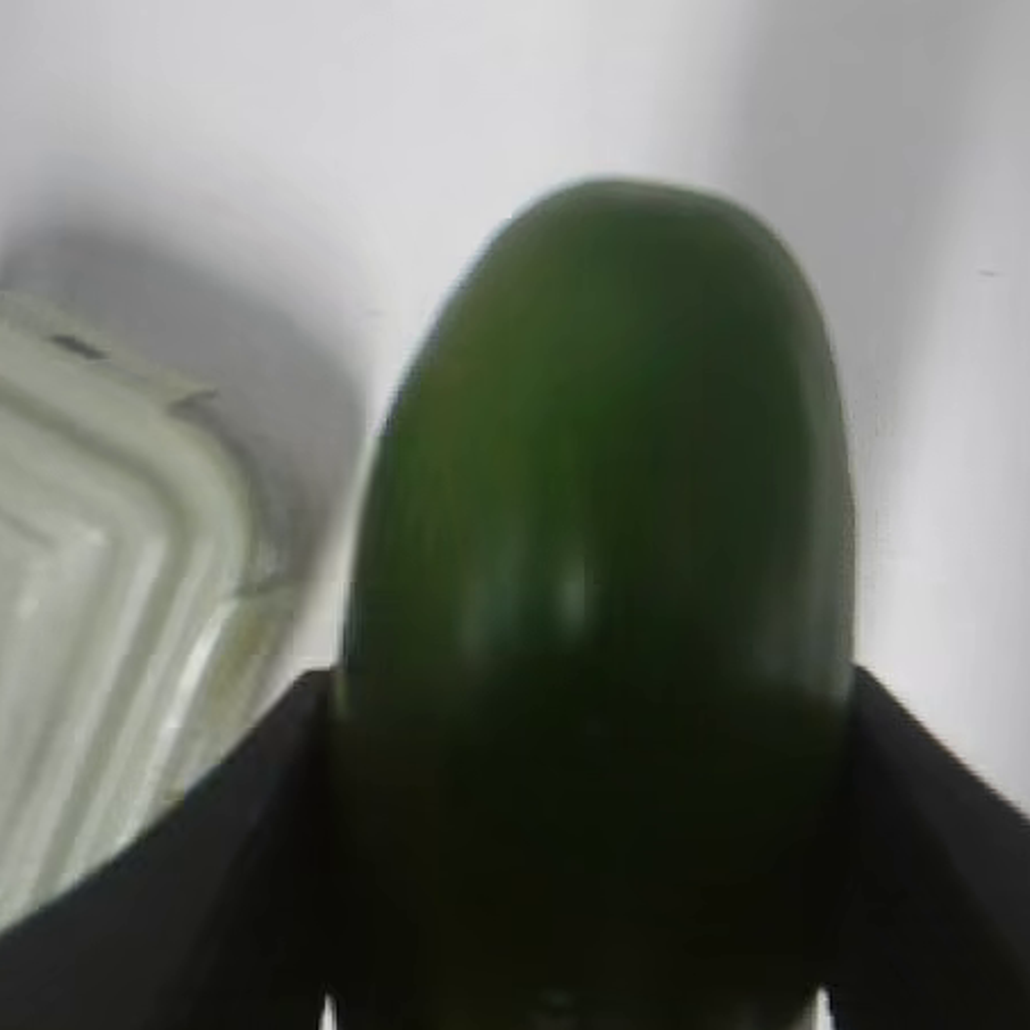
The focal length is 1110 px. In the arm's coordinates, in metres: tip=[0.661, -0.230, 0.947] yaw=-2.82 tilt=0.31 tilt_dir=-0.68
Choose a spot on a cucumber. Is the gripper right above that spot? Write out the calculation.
Cucumber: at (594, 617)
Going straight down, the gripper lands at: (578, 738)
Error right in the image ≈ 0.005 m
Error up in the image ≈ 0.022 m
Image right, in the arm's axes = (cos(yaw), sin(yaw)) = (cos(-2.82), sin(-2.82)) = (-0.949, -0.316)
Image up, in the arm's axes = (-sin(yaw), cos(yaw)) = (0.316, -0.949)
Move = error right · image right + error up · image up = 0.005 · (-0.949, -0.316) + 0.022 · (0.316, -0.949) = (0.002, -0.022) m
New position = tip + move = (0.661, -0.230) + (0.002, -0.022) = (0.663, -0.252) m
Distance to move = √(0.002² + (-0.022)²) = 0.022 m
Lined up (within 0.02 m)? 0.022 ≥ 0.02, so no
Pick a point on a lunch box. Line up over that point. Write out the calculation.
Lunch box: at (28, 617)
Going straight down, the gripper lands at: (578, 738)
Error right in the image ≈ -0.131 m
Error up in the image ≈ -0.016 m, ignoring height (the point only appears above the landing spot because of the viewpoint)
Image right, in the arm's axes = (cos(yaw), sin(yaw)) = (cos(-2.82), sin(-2.82)) = (-0.949, -0.316)
Image up, in the arm's axes = (-sin(yaw), cos(yaw)) = (0.316, -0.949)
Move = error right · image right + error up · image up = -0.131 · (-0.949, -0.316) + (-0.016) · (0.316, -0.949) = (0.119, 0.057) m
New position = tip + move = (0.661, -0.230) + (0.119, 0.057) = (0.780, -0.173) m
Distance to move = √(0.119² + 0.057²) = 0.132 m
Already lined up (within 0.02 m)? 0.132 ≥ 0.02, so no
